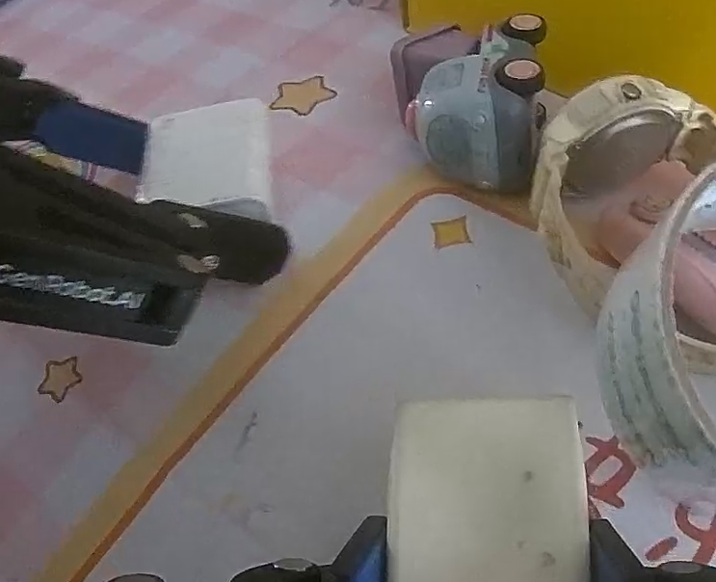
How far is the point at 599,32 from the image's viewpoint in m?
0.226

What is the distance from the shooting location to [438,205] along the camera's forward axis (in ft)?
0.762

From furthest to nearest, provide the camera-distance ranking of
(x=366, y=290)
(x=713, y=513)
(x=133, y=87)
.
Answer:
(x=133, y=87)
(x=366, y=290)
(x=713, y=513)

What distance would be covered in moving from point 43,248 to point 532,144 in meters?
0.143

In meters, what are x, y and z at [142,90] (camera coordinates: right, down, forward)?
(-0.098, -0.090, 0.303)

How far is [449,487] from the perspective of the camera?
13.4 centimetres

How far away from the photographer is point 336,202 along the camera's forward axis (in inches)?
9.42

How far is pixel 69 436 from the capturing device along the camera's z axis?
0.647 feet

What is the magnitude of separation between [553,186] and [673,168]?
5.0 centimetres

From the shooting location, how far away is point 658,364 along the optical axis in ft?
0.423

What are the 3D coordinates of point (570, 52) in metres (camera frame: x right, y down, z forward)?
(0.073, -0.088, 0.242)

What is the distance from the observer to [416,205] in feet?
0.766

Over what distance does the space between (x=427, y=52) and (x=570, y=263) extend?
0.300ft

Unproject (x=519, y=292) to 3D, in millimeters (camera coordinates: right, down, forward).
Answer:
(47, 0, 207)

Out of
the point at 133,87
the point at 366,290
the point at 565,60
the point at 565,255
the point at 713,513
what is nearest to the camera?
the point at 713,513

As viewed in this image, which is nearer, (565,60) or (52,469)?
(52,469)

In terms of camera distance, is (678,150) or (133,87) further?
(133,87)

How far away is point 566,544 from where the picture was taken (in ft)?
0.402

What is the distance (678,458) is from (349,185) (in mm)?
147

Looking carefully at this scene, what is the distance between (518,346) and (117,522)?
120 millimetres

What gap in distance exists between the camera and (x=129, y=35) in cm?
33.9

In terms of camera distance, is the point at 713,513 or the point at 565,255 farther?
the point at 565,255

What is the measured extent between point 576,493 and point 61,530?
13.7cm
